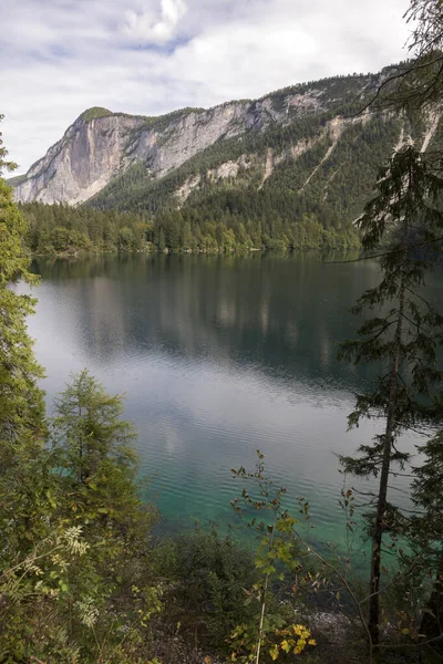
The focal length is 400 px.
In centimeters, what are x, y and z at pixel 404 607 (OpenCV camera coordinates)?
(438, 658, 951)

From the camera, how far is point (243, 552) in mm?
11336

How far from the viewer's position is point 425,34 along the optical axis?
438 centimetres

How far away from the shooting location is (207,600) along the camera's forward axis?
397 inches

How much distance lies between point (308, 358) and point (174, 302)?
28.0 metres

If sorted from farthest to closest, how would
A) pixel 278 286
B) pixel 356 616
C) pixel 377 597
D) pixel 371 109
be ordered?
pixel 278 286, pixel 356 616, pixel 377 597, pixel 371 109

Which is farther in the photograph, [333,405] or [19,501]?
[333,405]

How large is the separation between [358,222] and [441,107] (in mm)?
3971

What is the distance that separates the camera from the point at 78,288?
7019 centimetres

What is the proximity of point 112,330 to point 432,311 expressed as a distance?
131 feet

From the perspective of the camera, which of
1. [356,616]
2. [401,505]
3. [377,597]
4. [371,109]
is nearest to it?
[371,109]

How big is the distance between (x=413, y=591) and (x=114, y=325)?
1645 inches

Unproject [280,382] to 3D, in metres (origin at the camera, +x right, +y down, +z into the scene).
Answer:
(4.69, 3.99, 31.50)

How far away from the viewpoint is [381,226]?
344 inches

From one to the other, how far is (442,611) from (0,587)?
7291mm

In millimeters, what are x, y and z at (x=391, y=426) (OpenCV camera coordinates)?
(3892, 2168, 9102)

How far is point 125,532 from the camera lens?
39.5 feet

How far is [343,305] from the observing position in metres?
55.4

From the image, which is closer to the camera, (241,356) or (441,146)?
(441,146)

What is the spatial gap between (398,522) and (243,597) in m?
4.01

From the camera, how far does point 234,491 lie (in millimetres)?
18078

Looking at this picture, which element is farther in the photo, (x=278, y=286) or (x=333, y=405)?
(x=278, y=286)

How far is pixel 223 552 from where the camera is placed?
10.4 meters
